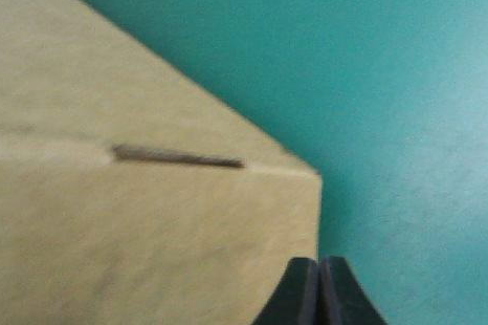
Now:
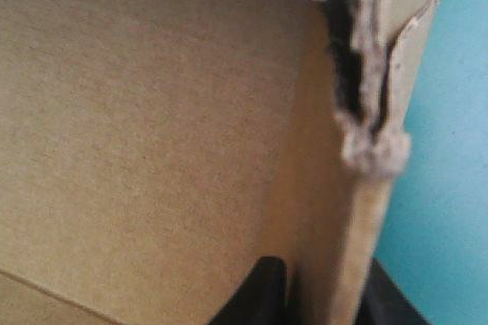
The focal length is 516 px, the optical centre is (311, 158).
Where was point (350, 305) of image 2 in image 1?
moved
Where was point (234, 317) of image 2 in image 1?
on the gripper
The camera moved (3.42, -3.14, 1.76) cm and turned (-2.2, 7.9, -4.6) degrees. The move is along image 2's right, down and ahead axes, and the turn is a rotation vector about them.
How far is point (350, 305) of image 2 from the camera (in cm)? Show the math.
Same point in image 1: it moved, so can't triangulate
Estimated depth ≈ 9.5 cm
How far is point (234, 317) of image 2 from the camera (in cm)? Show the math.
Same point in image 1: it moves with the camera, so can't triangulate
Estimated depth ≈ 9.0 cm
